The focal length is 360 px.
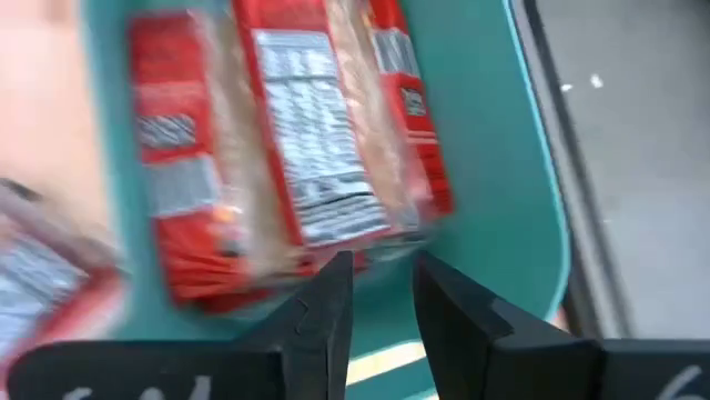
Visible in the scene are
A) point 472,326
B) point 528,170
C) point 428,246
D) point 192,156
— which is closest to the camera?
point 472,326

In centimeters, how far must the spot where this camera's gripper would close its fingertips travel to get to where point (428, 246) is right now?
12.0

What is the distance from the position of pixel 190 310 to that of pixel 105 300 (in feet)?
0.201

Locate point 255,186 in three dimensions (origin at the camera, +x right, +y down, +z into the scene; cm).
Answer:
(-5.0, -0.8, 18.9)

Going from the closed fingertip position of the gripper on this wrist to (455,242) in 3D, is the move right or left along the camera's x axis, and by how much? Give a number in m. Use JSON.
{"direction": "right", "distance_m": 0.049}

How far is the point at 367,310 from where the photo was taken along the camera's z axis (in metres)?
0.204

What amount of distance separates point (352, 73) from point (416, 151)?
0.055 meters

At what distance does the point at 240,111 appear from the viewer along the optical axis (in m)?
0.188

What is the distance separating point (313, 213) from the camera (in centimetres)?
17.1

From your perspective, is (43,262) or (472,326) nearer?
(472,326)

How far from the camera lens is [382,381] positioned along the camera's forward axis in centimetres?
14.1

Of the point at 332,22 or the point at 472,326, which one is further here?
the point at 332,22

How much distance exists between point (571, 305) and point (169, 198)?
0.305 metres

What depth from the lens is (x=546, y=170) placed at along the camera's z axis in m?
0.150

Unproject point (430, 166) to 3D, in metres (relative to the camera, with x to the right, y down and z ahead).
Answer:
(0.046, -0.020, 0.204)

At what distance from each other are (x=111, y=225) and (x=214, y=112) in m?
0.094

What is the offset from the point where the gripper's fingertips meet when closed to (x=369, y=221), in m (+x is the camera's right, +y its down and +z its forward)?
(-0.001, -0.009, 0.068)

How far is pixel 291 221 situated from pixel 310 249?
0.054ft

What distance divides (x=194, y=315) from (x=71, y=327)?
0.075 m

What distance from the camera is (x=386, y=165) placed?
0.188 meters

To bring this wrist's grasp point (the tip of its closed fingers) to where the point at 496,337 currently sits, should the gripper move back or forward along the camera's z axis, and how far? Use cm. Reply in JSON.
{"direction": "back", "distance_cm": 5.1}

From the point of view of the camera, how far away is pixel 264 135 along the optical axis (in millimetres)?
182

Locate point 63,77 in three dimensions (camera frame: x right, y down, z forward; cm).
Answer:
(-17.3, -7.5, 21.4)

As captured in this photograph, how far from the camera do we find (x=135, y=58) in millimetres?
187

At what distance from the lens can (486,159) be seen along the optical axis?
179 millimetres

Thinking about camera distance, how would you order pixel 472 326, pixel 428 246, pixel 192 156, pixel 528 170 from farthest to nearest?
pixel 428 246 > pixel 192 156 > pixel 528 170 > pixel 472 326
